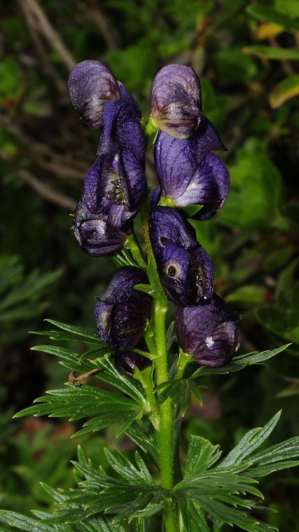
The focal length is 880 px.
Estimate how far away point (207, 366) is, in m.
0.198
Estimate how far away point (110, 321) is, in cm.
19.1
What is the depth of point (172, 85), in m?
0.193
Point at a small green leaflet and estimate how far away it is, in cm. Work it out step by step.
Position in the image: (239, 362)
Edges: (192, 376), (290, 345)
Size in pixels = √((290 − 192)² + (376 − 345)²) = 103 px
Physical size ≈ 2.3 cm
Depth = focal length × physical size / size in pixels = 880 × 2.3 / 103 = 19.7 cm
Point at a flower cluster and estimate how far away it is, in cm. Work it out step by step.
Position in the image: (165, 205)
Edges: (104, 65), (195, 360)
Size in pixels = √((195 − 104)² + (360 − 65)²) = 309 px
Physical size ≈ 6.8 cm
Depth = focal length × physical size / size in pixels = 880 × 6.8 / 309 = 19.4 cm
